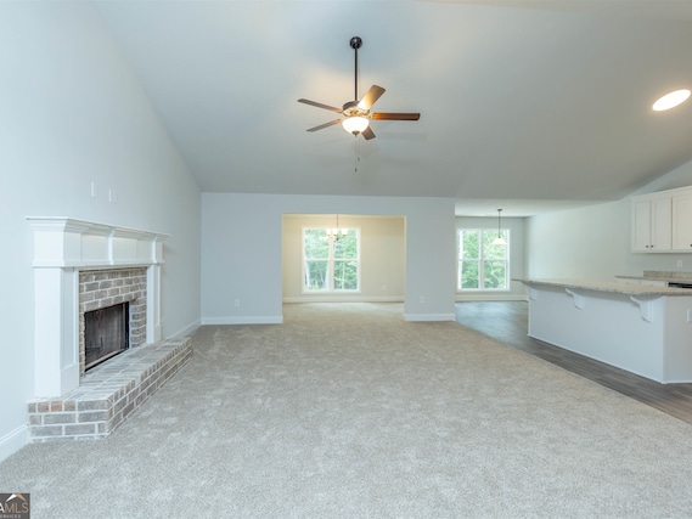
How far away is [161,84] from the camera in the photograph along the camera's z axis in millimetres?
3685

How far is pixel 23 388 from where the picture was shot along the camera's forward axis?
214cm

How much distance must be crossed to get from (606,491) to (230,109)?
4.66 meters

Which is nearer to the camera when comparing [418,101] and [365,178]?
[418,101]

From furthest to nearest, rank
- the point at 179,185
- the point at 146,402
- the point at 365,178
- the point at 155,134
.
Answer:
the point at 365,178
the point at 179,185
the point at 155,134
the point at 146,402

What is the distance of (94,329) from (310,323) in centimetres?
357

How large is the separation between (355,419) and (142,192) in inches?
128

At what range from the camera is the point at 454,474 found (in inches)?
73.5

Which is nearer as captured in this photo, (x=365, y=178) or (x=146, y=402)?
(x=146, y=402)

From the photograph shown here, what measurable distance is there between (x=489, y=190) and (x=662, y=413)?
14.3 feet

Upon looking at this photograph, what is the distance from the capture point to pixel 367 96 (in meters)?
2.82

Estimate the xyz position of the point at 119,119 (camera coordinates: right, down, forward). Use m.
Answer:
(-2.17, -1.34, 3.25)

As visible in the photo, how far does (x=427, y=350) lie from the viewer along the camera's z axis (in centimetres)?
441

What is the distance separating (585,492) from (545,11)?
3.68m

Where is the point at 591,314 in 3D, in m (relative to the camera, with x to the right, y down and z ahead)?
(3.01, 0.67, 4.23)

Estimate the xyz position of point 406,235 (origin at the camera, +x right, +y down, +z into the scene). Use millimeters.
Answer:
(1133, -455, 6422)

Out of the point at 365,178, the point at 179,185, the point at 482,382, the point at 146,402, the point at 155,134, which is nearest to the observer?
the point at 146,402

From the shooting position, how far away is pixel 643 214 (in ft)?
20.3

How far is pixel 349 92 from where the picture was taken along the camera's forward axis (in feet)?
12.7

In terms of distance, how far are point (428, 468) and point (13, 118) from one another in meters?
3.19

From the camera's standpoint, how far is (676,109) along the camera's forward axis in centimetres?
446

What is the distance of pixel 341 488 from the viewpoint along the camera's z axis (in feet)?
5.74

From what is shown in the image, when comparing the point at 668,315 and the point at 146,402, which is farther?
the point at 668,315
